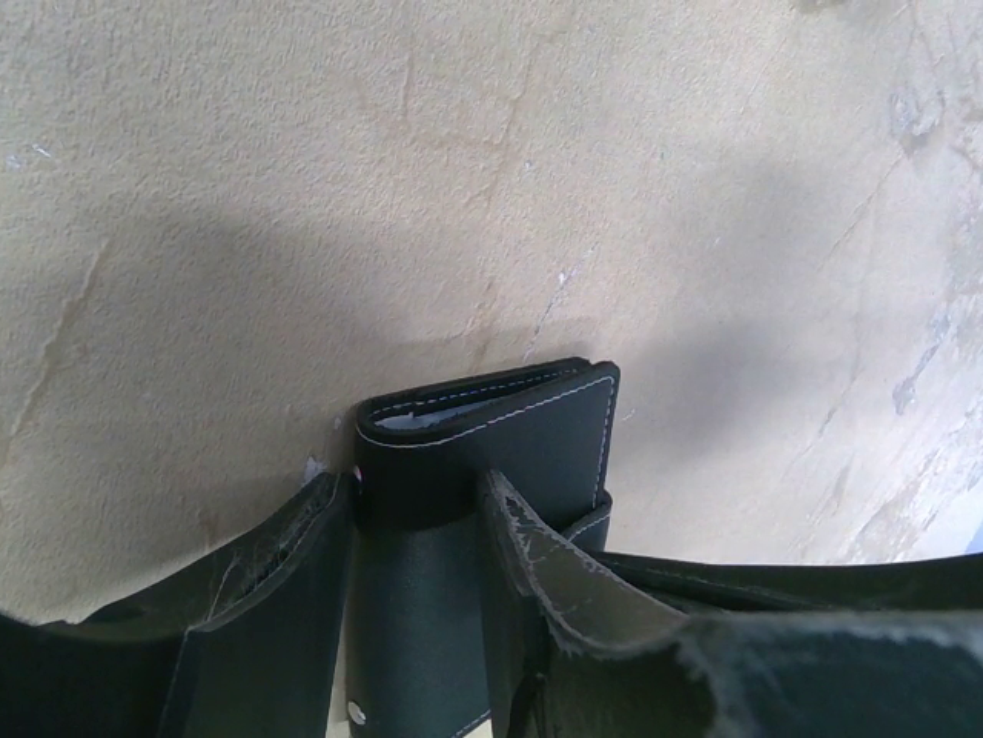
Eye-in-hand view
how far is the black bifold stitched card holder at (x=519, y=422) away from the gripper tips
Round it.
3 centimeters

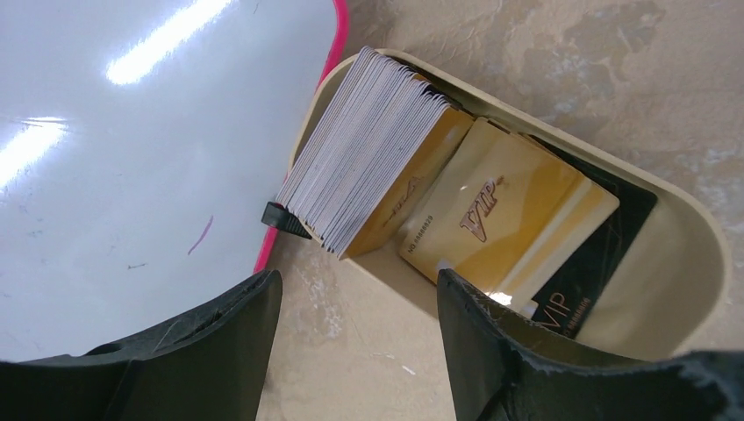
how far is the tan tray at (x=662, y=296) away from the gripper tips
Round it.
14 centimeters

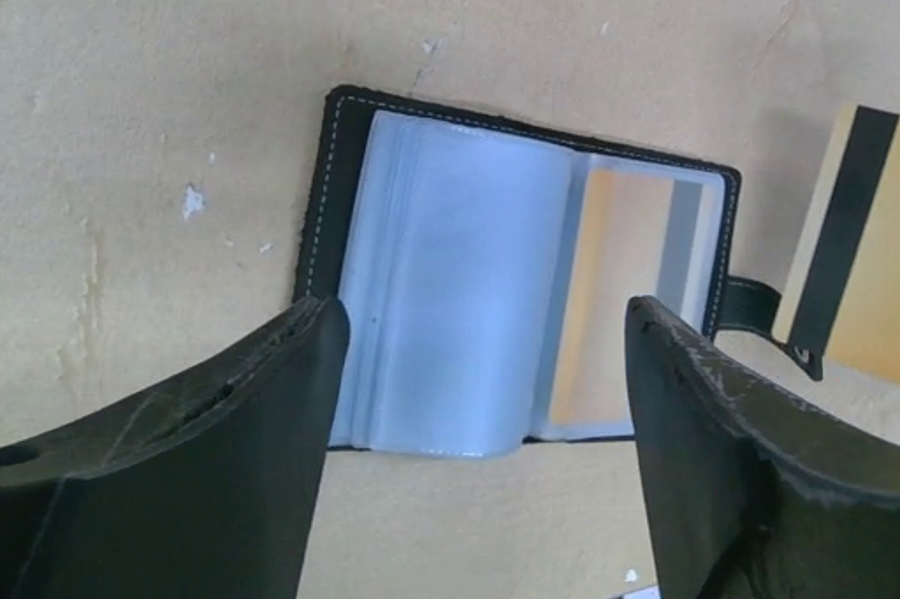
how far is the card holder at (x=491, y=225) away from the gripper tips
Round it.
8 centimeters

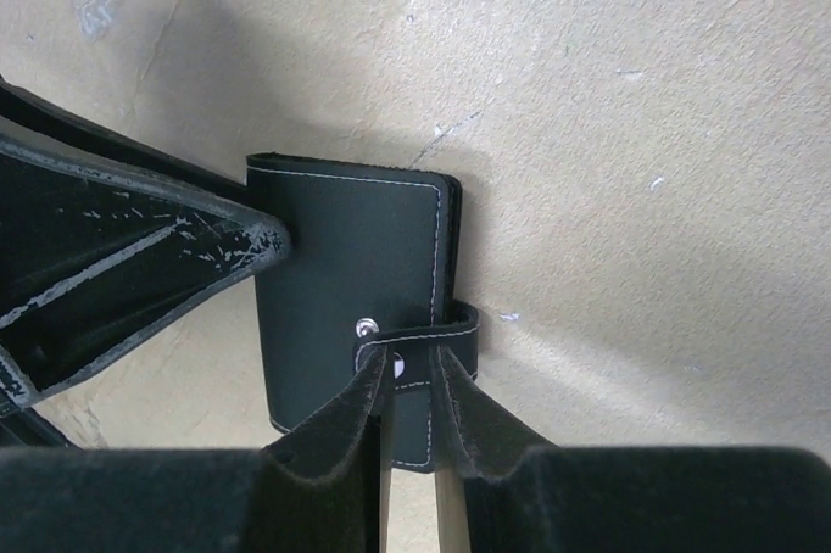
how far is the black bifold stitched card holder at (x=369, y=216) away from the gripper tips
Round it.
4 centimeters

